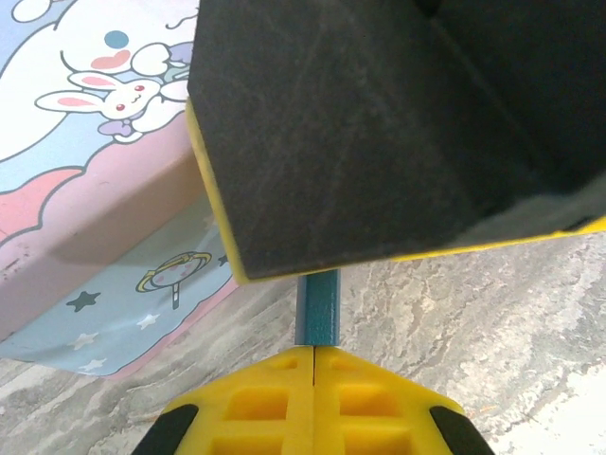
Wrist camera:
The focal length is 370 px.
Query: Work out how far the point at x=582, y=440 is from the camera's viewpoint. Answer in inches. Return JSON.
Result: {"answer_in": 4.3}
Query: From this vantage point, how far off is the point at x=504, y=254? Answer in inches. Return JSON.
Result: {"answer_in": 5.4}
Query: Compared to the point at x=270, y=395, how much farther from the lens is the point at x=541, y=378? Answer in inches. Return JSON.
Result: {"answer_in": 1.8}
